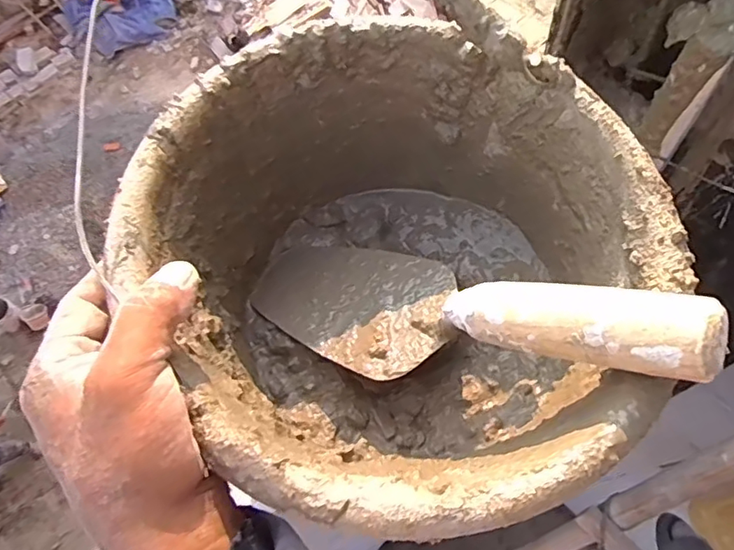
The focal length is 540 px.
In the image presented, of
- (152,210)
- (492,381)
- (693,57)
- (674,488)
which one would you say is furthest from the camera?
(674,488)

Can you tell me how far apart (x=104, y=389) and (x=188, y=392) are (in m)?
0.037

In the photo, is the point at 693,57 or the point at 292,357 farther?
the point at 693,57

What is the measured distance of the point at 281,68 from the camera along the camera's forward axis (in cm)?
32.8

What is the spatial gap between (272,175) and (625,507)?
69.6 cm

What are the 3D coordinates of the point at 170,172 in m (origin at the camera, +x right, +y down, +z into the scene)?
(-0.108, -0.057, 0.302)

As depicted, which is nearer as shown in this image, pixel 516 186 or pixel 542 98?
pixel 542 98

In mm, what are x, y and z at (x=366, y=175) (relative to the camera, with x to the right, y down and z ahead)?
(0, -79, 425)

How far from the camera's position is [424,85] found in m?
0.344

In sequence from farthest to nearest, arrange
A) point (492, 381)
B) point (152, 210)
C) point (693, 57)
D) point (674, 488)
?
point (674, 488) > point (693, 57) > point (492, 381) > point (152, 210)

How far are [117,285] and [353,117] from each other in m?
0.196

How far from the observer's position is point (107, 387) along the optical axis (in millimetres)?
204

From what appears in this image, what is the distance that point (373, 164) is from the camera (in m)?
0.414

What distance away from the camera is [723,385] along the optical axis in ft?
2.555

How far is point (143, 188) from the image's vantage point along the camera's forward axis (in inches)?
11.27

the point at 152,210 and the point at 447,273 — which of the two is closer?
the point at 152,210

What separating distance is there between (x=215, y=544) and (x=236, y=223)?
0.206 metres

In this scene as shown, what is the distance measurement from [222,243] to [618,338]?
247 millimetres

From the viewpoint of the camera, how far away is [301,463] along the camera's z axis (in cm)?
22.5

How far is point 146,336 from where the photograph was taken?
0.213 metres

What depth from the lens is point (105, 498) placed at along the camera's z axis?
0.201 m

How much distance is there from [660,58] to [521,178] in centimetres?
27.3

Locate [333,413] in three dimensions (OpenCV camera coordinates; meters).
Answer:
(-0.021, 0.088, 0.346)
